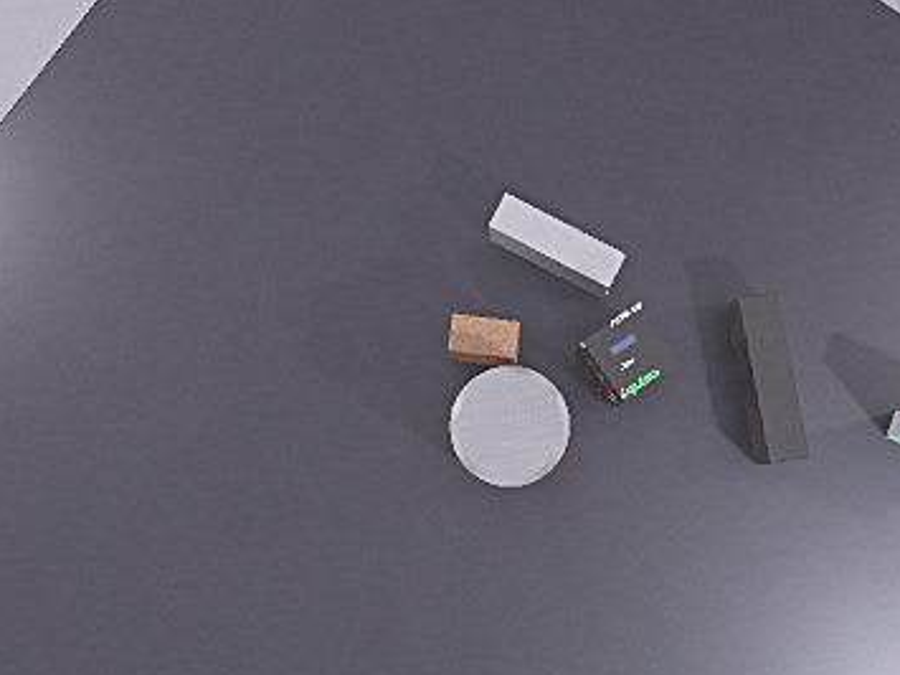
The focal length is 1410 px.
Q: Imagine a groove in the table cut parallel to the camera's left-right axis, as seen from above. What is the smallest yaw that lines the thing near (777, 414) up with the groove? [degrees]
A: 81
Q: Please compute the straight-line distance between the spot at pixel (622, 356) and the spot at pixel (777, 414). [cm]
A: 11.5
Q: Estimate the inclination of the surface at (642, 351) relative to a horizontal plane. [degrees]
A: 0
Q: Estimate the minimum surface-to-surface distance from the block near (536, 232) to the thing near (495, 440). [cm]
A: 6.9
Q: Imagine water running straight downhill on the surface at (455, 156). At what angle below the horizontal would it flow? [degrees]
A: 0
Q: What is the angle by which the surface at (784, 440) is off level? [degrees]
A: 0
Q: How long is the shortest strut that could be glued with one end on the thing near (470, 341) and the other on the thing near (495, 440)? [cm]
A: 0.7
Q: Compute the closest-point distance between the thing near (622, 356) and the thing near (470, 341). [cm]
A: 3.7
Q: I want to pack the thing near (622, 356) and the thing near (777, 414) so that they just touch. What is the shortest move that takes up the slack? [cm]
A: 4.8
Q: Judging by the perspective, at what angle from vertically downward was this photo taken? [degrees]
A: 6
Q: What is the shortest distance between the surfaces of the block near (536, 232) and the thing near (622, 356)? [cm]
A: 2.0
